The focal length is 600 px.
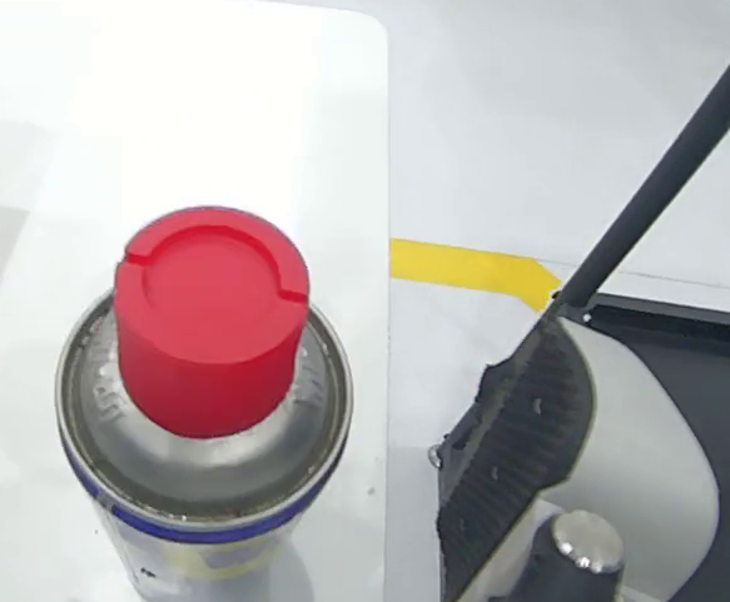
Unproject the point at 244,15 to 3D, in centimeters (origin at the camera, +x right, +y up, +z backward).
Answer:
(-9.5, 22.8, -46.9)

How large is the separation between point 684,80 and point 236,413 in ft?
6.34

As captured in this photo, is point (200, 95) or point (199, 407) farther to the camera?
point (200, 95)

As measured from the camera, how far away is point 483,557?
0.287ft

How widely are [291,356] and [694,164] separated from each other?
18.79 inches

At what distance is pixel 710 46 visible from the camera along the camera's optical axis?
1.88 meters

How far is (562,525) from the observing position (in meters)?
0.08

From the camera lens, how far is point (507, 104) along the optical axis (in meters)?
1.54

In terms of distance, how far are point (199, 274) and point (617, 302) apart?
0.60 m

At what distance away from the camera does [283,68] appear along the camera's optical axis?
0.44 m

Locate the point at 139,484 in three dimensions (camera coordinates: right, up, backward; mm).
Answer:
(-42, -35, -105)

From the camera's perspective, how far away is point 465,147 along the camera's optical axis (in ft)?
4.65

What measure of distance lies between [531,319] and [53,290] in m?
0.98

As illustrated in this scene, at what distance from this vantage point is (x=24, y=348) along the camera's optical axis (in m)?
0.27

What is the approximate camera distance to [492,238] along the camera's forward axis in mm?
1269

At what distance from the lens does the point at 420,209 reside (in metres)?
1.27

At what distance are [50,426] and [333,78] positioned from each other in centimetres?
31.5

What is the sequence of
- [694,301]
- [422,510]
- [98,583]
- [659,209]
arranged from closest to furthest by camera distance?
[98,583] < [659,209] < [422,510] < [694,301]

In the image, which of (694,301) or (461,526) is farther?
(694,301)

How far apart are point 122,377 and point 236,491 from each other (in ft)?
0.10

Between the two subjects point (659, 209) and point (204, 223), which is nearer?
point (204, 223)

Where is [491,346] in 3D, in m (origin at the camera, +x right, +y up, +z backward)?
(0.206, -0.079, -1.111)

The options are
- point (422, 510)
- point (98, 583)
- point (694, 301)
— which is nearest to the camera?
point (98, 583)
